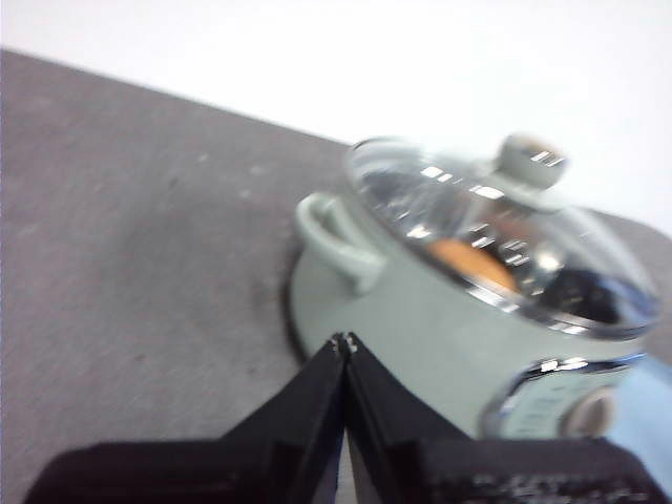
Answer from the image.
- depth excess of pixel (224, 193) over pixel (305, 357): 17.1 cm
- the steamer near (420, 326) distance from lens: 26.6 cm
- pixel (393, 118) observed depth: 81.6 cm
